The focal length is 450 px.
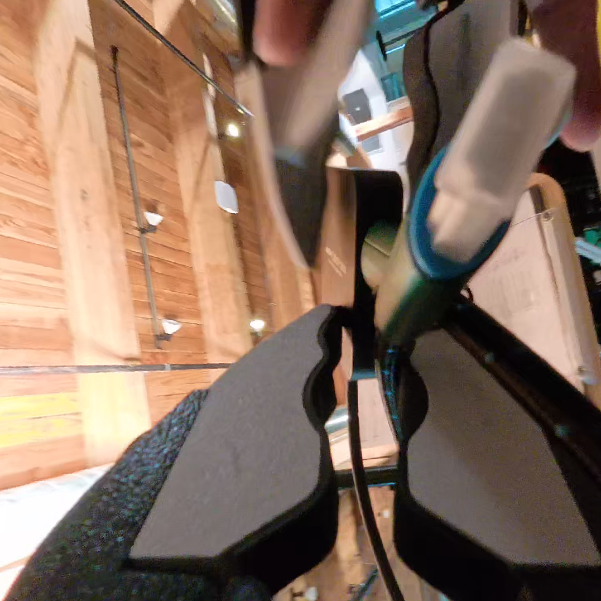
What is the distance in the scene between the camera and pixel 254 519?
0.216 feet

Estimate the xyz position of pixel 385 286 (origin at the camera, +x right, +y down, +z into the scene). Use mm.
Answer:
(19, -2, 94)

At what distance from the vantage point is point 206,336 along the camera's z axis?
410.1 centimetres

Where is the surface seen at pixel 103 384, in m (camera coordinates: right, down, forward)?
(-1.134, 0.538, 2.840)

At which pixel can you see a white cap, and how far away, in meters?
[497,152], 0.061 meters

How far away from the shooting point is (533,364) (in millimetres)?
79

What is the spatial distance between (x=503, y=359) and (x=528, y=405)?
0.01 metres

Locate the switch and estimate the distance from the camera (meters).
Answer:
(361, 224), 0.119 meters

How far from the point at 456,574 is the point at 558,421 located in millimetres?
32

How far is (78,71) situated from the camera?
10.502ft

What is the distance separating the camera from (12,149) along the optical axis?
3.08 meters

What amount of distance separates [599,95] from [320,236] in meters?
0.11

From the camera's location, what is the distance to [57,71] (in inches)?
129.21

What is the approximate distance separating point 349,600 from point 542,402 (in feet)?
17.37

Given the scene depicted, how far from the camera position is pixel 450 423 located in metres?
0.08

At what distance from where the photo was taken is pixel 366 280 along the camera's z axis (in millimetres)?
119
